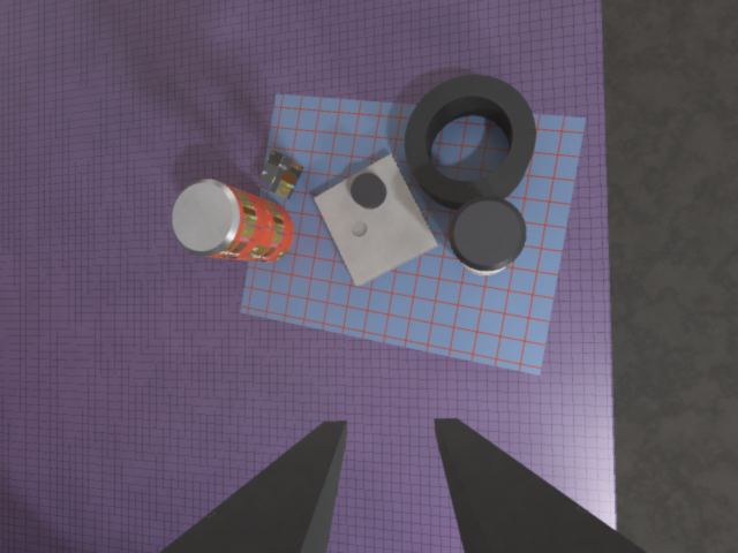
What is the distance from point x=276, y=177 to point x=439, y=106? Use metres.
around 0.170 meters
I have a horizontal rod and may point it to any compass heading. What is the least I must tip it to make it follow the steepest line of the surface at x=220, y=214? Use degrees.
around 0°
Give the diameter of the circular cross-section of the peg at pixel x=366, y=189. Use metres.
around 0.033 meters
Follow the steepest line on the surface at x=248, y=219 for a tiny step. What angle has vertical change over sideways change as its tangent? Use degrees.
around 90°
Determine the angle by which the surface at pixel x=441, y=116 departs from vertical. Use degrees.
around 1°
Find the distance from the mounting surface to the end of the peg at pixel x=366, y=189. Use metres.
around 0.016 meters
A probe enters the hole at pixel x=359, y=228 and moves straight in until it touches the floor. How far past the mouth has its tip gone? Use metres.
around 0.004 meters
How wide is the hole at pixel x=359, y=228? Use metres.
around 0.016 meters
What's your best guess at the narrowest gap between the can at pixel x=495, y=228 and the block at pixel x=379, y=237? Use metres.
around 0.018 meters
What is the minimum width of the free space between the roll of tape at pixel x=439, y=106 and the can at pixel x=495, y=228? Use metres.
around 0.012 meters
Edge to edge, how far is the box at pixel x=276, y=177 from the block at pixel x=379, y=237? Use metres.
around 0.033 meters
